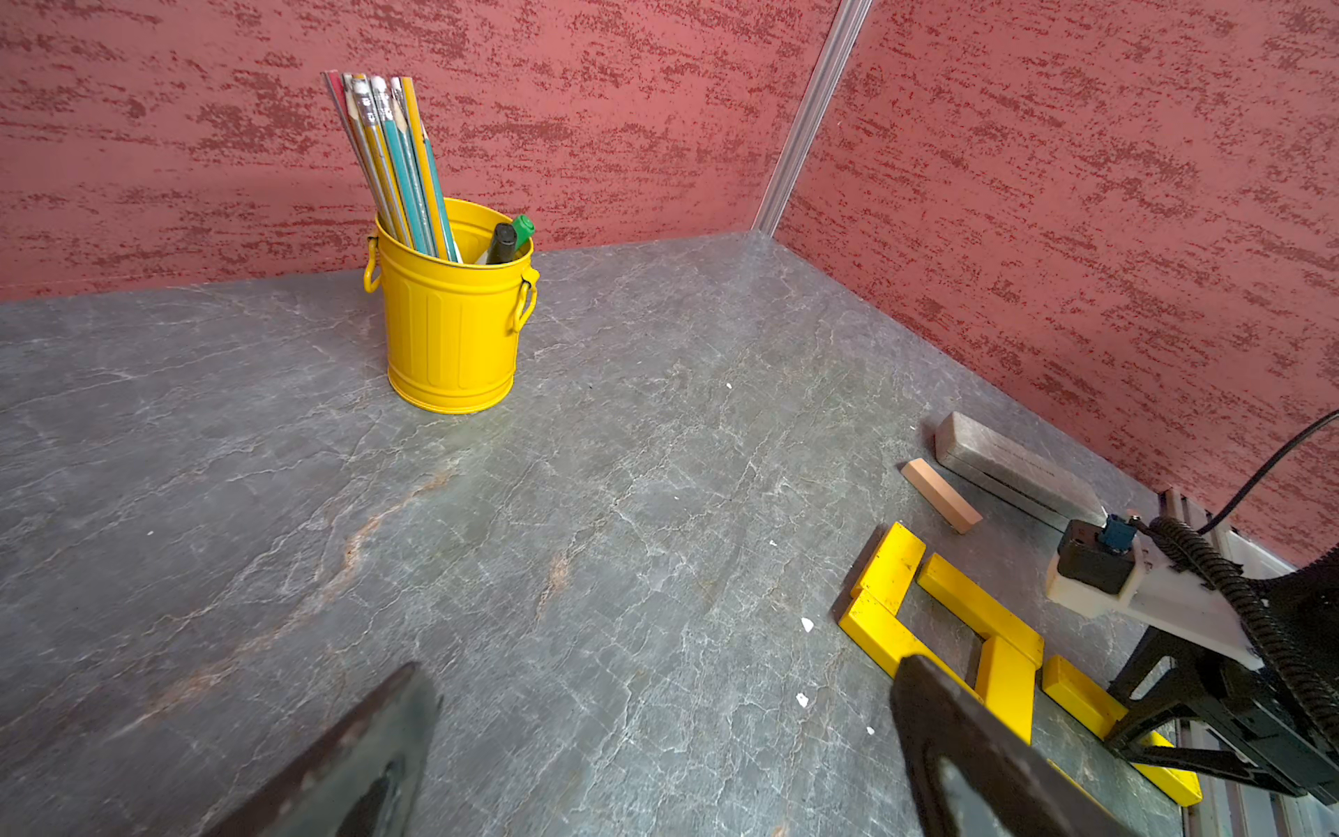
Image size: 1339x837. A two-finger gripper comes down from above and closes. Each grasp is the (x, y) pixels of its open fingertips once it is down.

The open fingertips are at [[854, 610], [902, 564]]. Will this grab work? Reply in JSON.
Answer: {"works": false, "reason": "too_narrow"}

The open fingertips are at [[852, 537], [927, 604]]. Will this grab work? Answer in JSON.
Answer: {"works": true}

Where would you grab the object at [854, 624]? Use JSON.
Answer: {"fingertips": [[849, 560], [913, 610]]}

